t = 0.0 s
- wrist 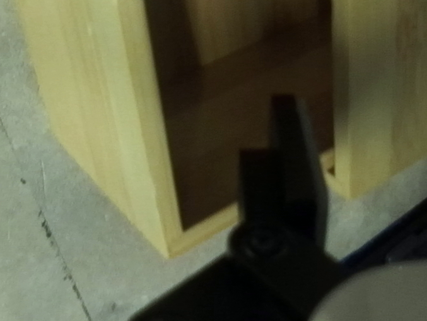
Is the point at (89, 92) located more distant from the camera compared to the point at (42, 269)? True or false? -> false
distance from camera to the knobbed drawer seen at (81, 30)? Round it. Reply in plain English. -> Measured from the camera, the knobbed drawer seen at (81, 30) is 15 cm away.
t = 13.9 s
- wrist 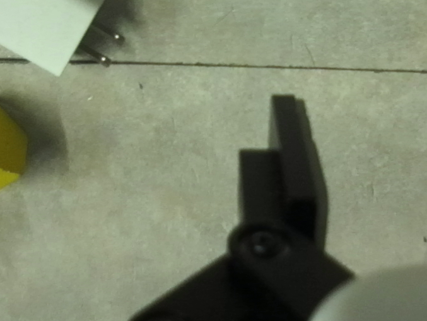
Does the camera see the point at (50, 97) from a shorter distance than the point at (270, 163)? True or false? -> false
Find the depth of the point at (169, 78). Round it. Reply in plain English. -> The distance from the camera to the point at (169, 78) is 31 cm.
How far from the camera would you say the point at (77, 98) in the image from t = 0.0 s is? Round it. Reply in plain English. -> Looking through the camera, the point at (77, 98) in the image from t = 0.0 s is about 17 cm away.
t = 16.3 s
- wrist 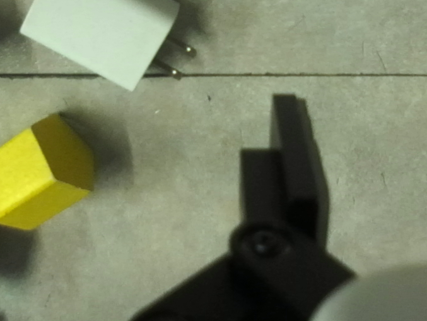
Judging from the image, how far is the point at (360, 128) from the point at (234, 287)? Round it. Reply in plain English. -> The point at (360, 128) and the point at (234, 287) sit about 22 cm from each other.
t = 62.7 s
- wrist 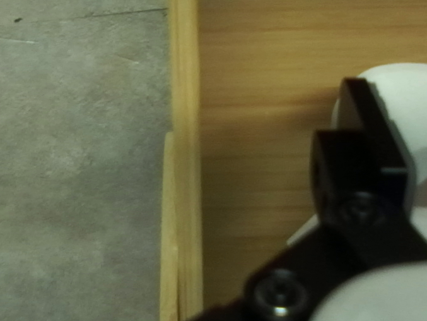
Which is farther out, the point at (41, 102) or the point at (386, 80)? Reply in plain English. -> Out of the point at (41, 102) and the point at (386, 80), the one further from the camera is the point at (41, 102).
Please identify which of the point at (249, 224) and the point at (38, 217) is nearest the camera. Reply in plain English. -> Comparing how far the point at (249, 224) and the point at (38, 217) are from the camera, the nearer is the point at (249, 224).
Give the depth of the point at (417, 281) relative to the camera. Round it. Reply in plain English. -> The picture puts the point at (417, 281) at a depth of 8 cm.
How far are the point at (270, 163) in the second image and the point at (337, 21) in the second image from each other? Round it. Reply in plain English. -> Straight-line distance, the point at (270, 163) in the second image to the point at (337, 21) in the second image: 17 cm.
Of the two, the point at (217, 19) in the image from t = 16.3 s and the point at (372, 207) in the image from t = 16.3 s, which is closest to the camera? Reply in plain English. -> In the depth comparison of the point at (217, 19) in the image from t = 16.3 s and the point at (372, 207) in the image from t = 16.3 s, the closer one is the point at (217, 19) in the image from t = 16.3 s.
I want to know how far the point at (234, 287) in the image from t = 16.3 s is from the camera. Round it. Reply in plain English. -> The distance between the lens and the point at (234, 287) in the image from t = 16.3 s is 11 cm.
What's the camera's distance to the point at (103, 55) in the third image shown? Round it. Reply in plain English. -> From the lens, the point at (103, 55) in the third image shown is about 27 cm away.
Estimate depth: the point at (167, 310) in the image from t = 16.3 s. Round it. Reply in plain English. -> In camera coordinates, the point at (167, 310) in the image from t = 16.3 s has a depth of 10 cm.
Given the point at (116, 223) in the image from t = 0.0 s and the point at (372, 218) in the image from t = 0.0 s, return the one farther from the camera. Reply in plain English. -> Of the point at (116, 223) in the image from t = 0.0 s and the point at (372, 218) in the image from t = 0.0 s, the camera is farther from the point at (372, 218) in the image from t = 0.0 s.
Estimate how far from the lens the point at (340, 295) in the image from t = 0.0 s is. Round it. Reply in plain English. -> The estimated depth of the point at (340, 295) in the image from t = 0.0 s from the camera is 8 cm.
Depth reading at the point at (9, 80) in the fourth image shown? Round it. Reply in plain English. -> The camera sees the point at (9, 80) in the fourth image shown at a depth of 31 cm.
